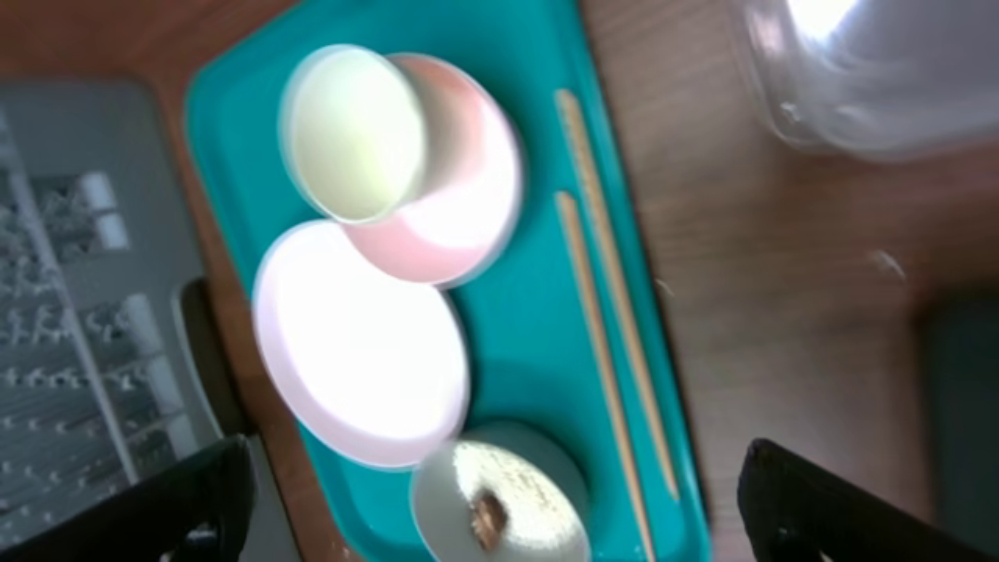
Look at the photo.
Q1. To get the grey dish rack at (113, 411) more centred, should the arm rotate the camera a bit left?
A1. yes

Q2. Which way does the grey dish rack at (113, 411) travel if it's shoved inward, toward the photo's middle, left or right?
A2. right

